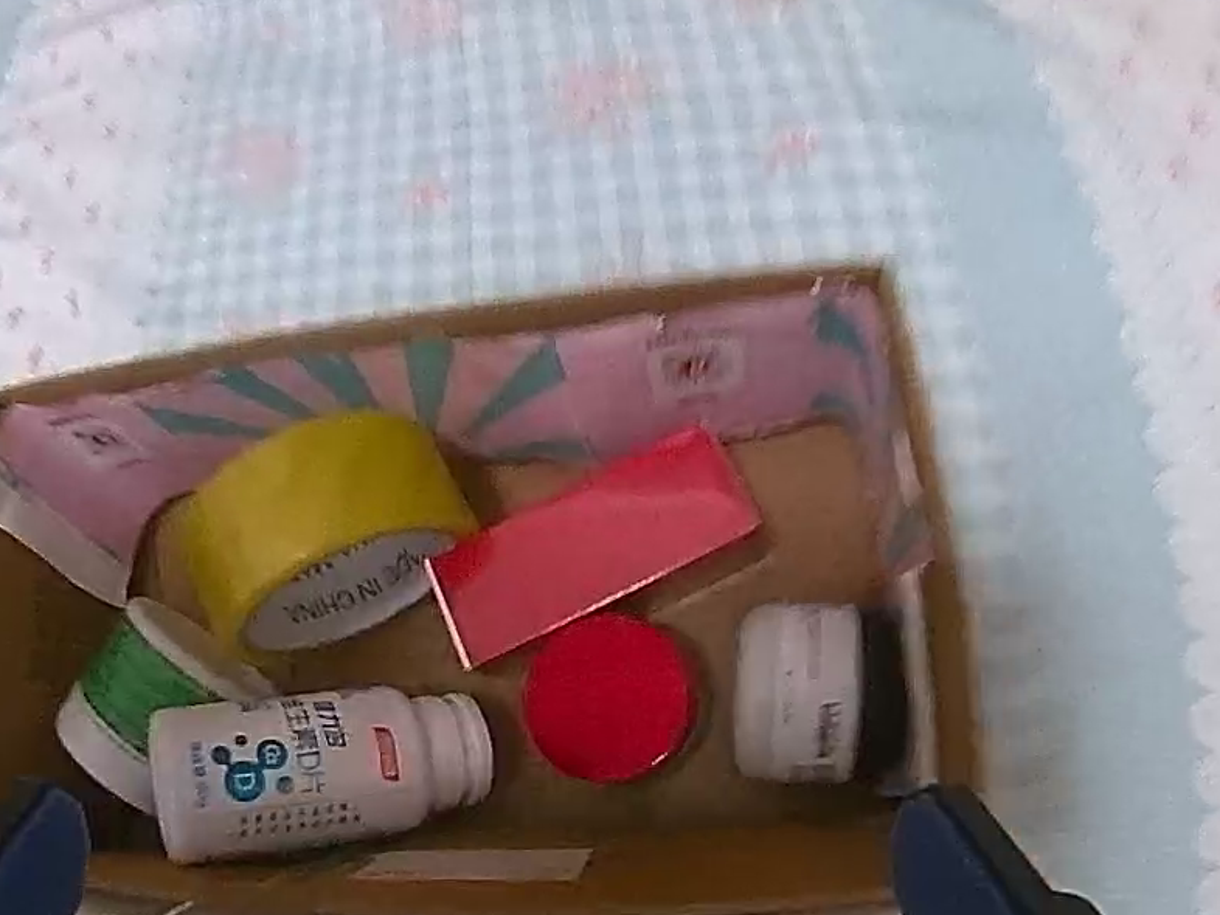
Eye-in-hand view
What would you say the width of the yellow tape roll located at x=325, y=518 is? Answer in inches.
Somewhere near 3.4 inches.
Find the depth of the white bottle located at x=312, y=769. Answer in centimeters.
About 27.0 centimeters from the camera.
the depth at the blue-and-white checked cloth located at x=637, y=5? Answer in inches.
It's roughly 15.8 inches from the lens.
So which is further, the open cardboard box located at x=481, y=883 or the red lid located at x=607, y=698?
I'd go with the red lid.
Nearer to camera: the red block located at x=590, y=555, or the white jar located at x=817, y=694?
The white jar.
